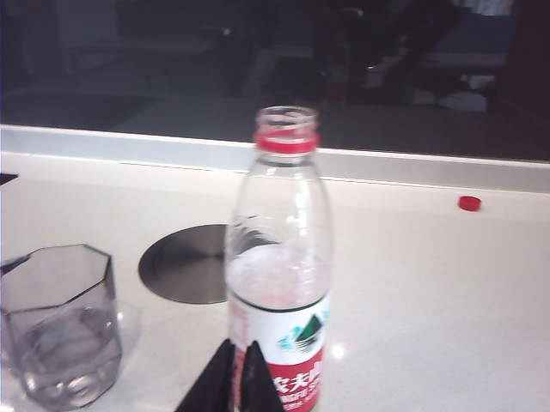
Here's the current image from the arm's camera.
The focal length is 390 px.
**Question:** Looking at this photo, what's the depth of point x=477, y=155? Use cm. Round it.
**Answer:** 70 centimeters

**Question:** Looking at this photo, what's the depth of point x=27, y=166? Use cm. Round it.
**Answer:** 76 centimeters

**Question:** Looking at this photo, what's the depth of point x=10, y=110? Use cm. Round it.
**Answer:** 79 centimeters

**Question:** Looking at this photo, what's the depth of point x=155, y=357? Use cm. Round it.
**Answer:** 35 centimeters

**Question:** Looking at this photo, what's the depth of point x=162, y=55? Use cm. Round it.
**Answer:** 70 centimeters

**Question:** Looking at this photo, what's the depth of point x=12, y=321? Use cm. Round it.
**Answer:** 24 centimeters

